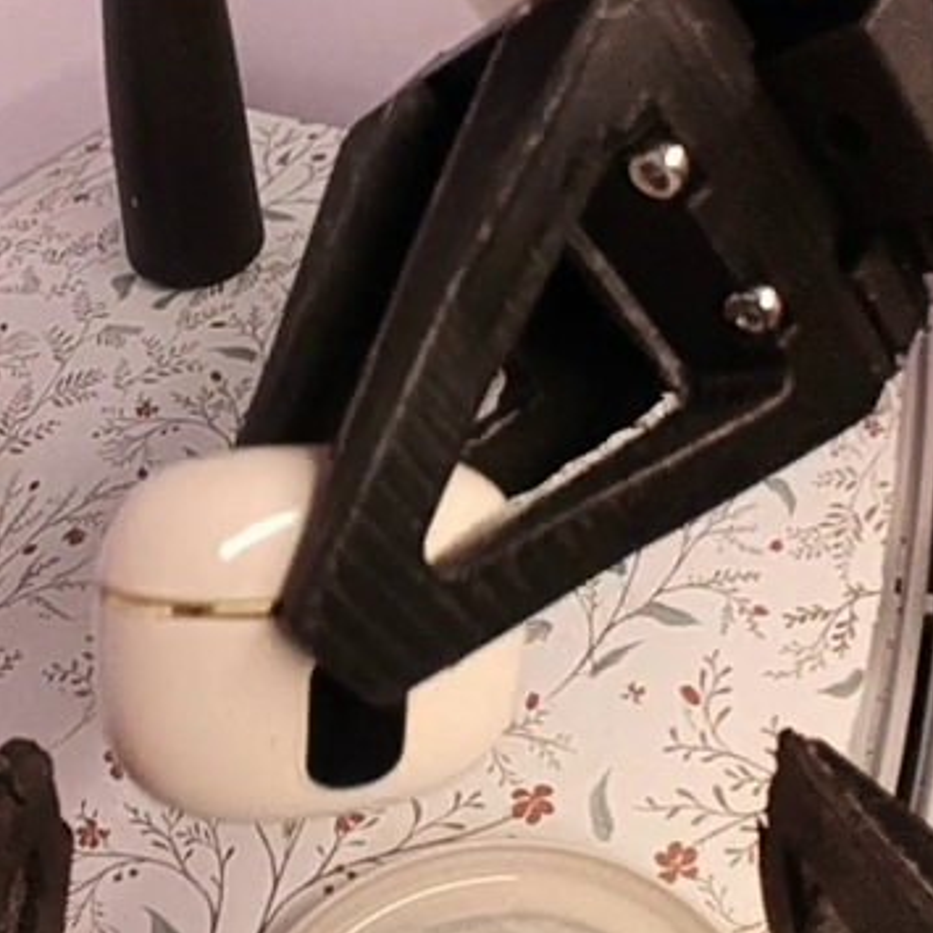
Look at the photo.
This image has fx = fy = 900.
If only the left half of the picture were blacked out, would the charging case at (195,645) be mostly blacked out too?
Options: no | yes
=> yes
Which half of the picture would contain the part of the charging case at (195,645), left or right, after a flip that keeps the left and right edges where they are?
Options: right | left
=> left
